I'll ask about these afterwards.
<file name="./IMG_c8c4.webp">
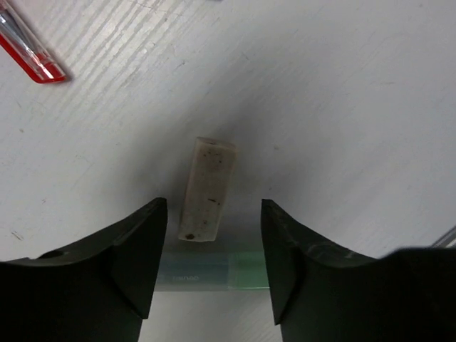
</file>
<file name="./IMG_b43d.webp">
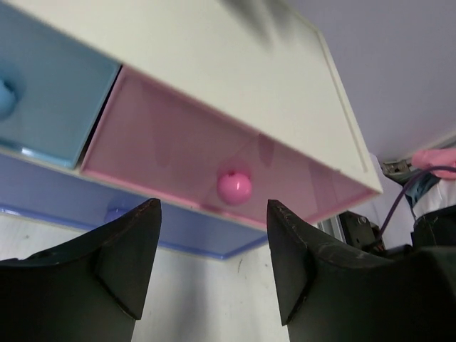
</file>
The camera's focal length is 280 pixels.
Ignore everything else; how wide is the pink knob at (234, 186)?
0.020 meters
